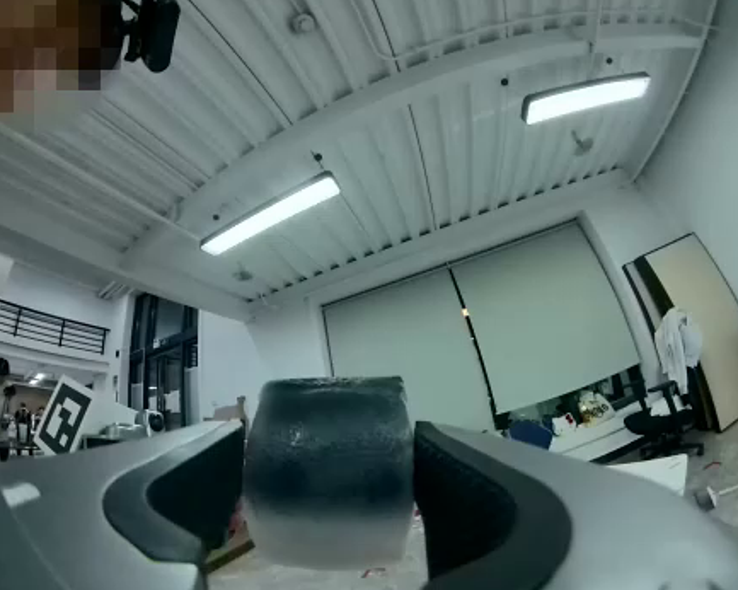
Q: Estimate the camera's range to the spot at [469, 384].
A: 281 cm
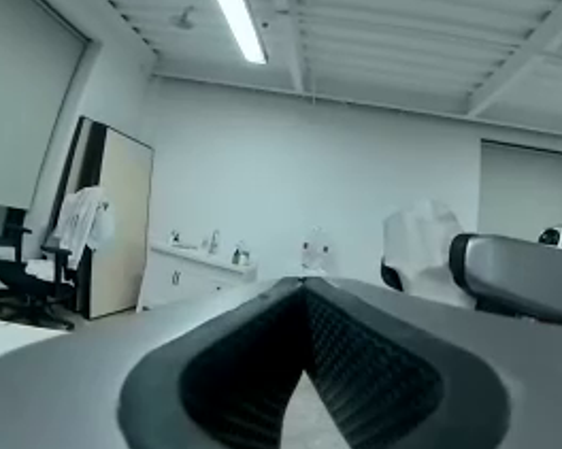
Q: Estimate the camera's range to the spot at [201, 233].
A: 368 cm
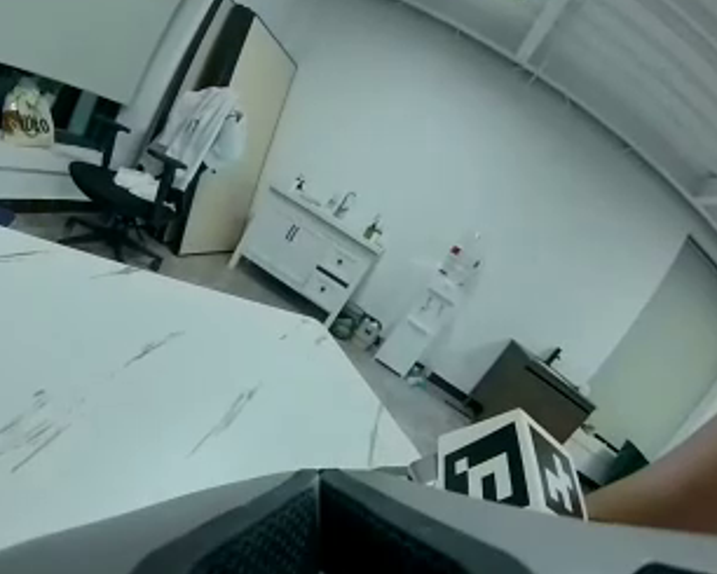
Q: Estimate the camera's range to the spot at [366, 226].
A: 309 cm
